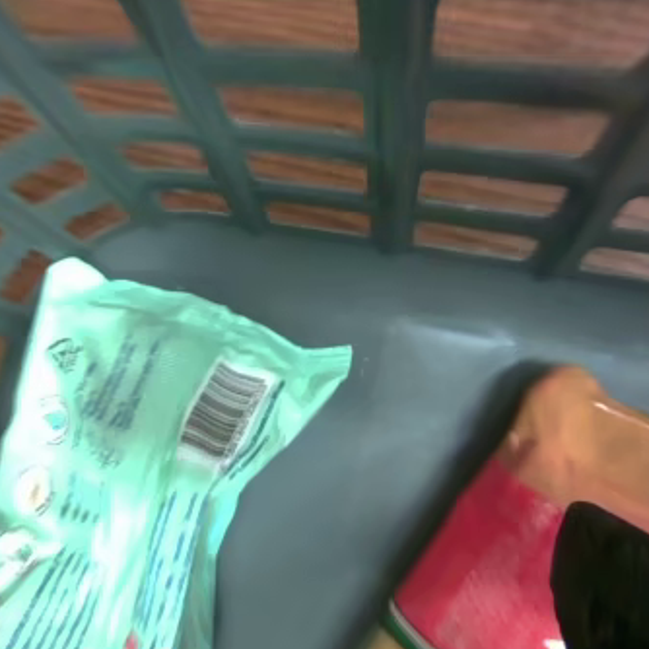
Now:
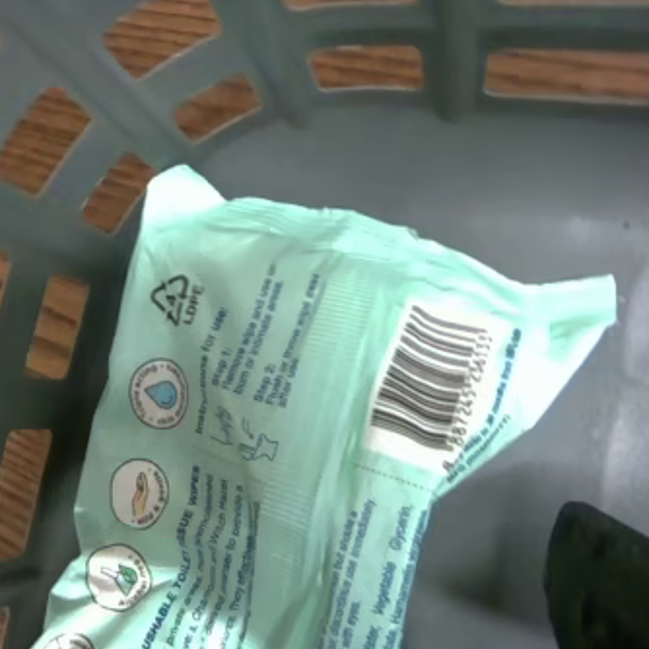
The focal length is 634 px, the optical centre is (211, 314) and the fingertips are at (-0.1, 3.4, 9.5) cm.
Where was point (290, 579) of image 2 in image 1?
[126, 546]
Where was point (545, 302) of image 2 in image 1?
[311, 361]
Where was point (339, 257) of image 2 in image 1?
[176, 327]
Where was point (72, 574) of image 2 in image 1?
out of view
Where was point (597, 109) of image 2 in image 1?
[338, 237]
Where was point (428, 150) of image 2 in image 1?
[240, 256]
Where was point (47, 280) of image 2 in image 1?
out of view
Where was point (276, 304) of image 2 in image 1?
[130, 359]
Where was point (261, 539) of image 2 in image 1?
[111, 520]
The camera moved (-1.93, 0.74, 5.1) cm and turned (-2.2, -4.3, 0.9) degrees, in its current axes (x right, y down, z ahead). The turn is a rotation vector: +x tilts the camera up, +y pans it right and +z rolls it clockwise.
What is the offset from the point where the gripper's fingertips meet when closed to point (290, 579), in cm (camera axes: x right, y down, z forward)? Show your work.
Match in image 1: (126, 546)
Lens distortion: small
With the camera's turn undone = (126, 546) rotated by (2.2, 4.3, -0.9) degrees = (178, 518)
Shift in x = 178 - 290 = -112 px
Pixels from centre = 178 - 211 = -33 px
Depth = (focal length * move right - pixels from centre * move ahead) / shift = (634 * (-1.93) - (-33) * 5.1) / (-112) = (-1223.62 - (-168.3)) / (-112) = -1055.32 / (-112) = 9.4 cm
Right of the camera = (x - centre x) * depth / focal length = (290 - 211) * 9.4 / 634 = 1.2 cm
Down from the camera = (y - centre y) * depth / focal length = (579 - 314) * 9.4 / 634 = 3.9 cm
Offset = (right, down, depth) - fingertips = (1.2, 3.9, 9.4) - (-0.1, 3.4, 9.5) = (1.3, 0.5, -0.1) cm
Between the fingers? yes
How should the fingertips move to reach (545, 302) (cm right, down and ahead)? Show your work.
Match in image 1: (311, 361)
Lens distortion: small
With the camera's turn undone = (311, 361) rotated by (2.2, 4.3, -0.9) degrees = (361, 335)
Shift in x = 361 - 545 = -184 px
Pixels from centre = 361 - 211 = 150 px
Depth = (focal length * move right - pixels from centre * move ahead) / shift = (634 * (-1.93) - 150 * 5.1) / (-184) = (-1223.62 - 765) / (-184) = -1988.62 / (-184) = 10.8 cm
Right of the camera = (x - centre x) * depth / focal length = (545 - 211) * 10.8 / 634 = 5.7 cm
Down from the camera = (y - centre y) * depth / focal length = (302 - 314) * 10.8 / 634 = -0.2 cm
Offset = (right, down, depth) - fingertips = (5.7, -0.2, 10.8) - (-0.1, 3.4, 9.5) = (5.8, -3.6, 1.3) cm
Between the fingers? no
